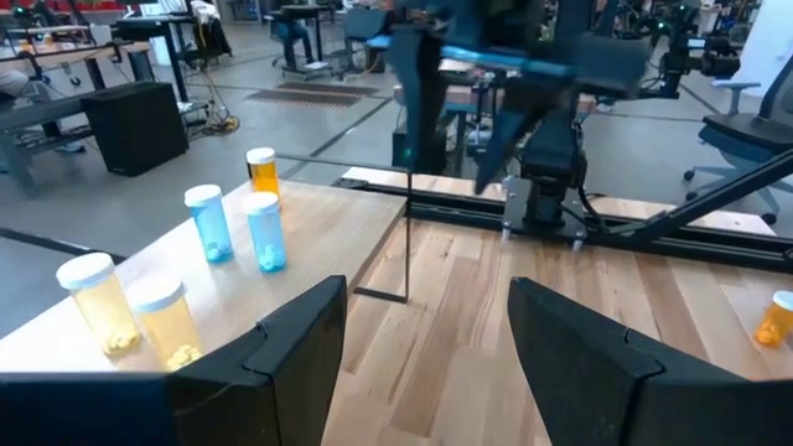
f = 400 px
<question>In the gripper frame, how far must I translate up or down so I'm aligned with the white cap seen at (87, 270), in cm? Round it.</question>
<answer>In the gripper's own frame, the vertical correction needed to align with the white cap seen at (87, 270) is 5 cm down.</answer>
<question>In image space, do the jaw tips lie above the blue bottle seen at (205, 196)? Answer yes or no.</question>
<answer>No.</answer>
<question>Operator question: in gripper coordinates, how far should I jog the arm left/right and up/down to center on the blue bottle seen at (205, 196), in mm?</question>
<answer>The sideways and vertical offset from the gripper's axis to the blue bottle seen at (205, 196) is 162 mm left and 29 mm down.</answer>
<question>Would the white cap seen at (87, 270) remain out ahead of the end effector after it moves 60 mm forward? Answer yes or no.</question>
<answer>Yes.</answer>
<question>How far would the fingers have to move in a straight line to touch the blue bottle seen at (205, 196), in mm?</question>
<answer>Estimated at 261 mm.</answer>
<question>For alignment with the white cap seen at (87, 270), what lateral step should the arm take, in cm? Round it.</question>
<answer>For the white cap seen at (87, 270): 19 cm left.</answer>
